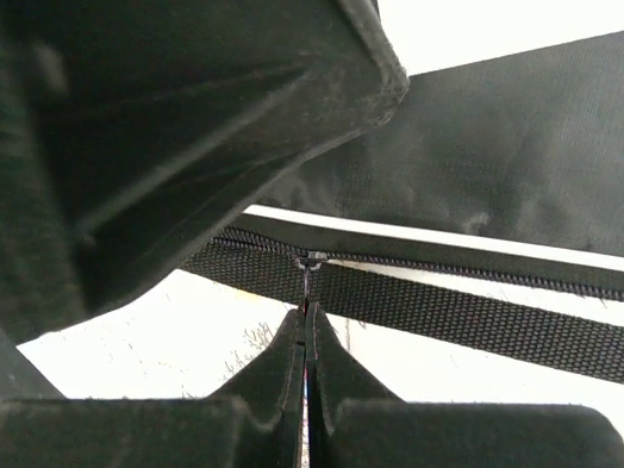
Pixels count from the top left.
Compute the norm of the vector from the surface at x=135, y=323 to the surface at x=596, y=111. About 18.5 cm
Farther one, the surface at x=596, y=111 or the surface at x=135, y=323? The surface at x=135, y=323
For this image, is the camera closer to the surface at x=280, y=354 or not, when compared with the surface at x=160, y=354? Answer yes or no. Yes
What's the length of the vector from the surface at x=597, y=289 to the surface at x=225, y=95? About 12.9 cm
